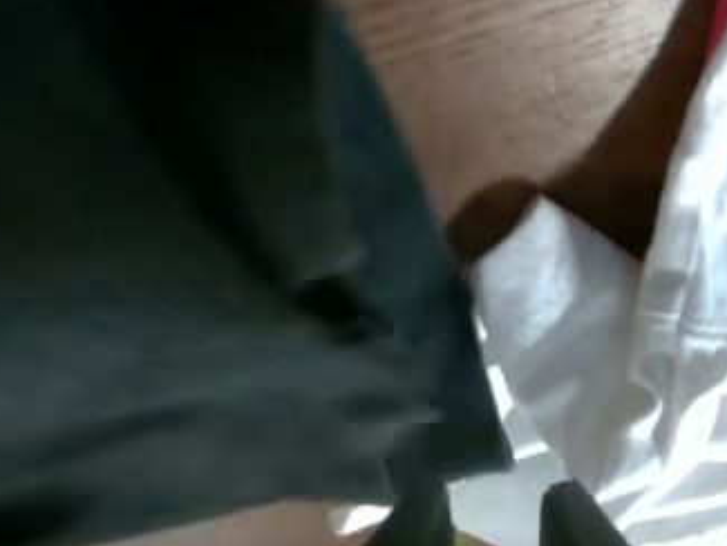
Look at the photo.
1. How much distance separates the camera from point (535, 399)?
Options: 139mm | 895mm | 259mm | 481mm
139mm
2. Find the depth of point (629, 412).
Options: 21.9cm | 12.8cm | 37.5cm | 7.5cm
12.8cm
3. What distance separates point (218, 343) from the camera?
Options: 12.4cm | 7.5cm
12.4cm
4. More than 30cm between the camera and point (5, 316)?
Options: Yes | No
No
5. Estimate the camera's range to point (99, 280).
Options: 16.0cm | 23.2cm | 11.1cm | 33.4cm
11.1cm
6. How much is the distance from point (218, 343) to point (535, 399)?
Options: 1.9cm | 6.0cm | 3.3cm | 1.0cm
6.0cm
